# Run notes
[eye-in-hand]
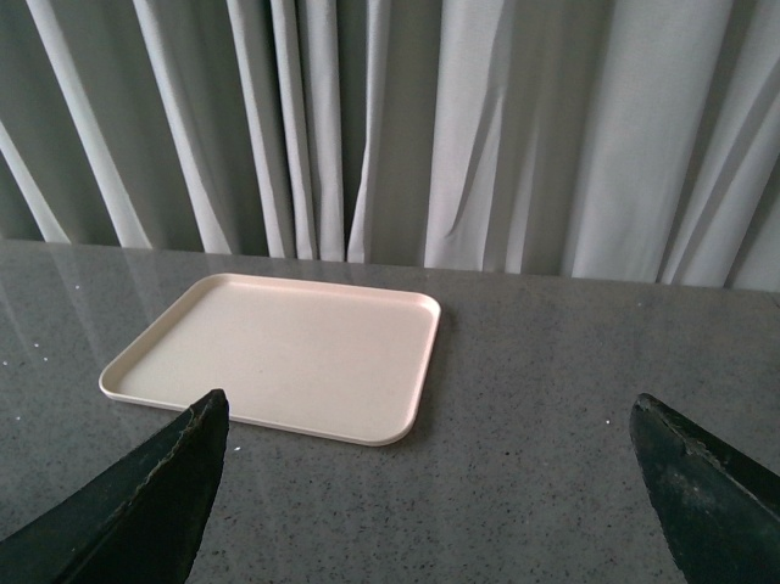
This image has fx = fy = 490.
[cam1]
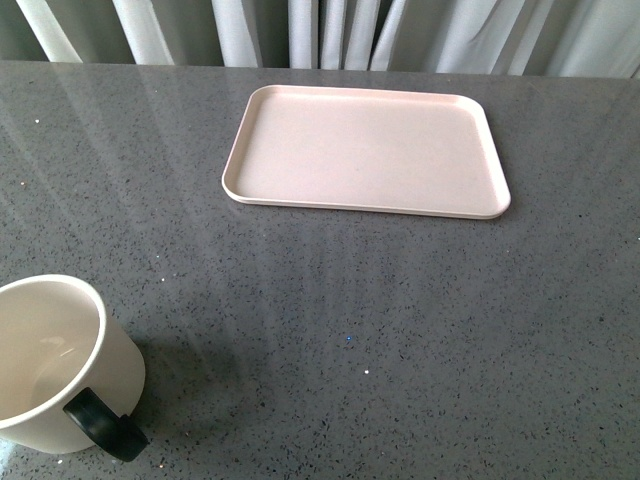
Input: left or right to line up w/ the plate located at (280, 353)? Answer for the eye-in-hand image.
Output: left
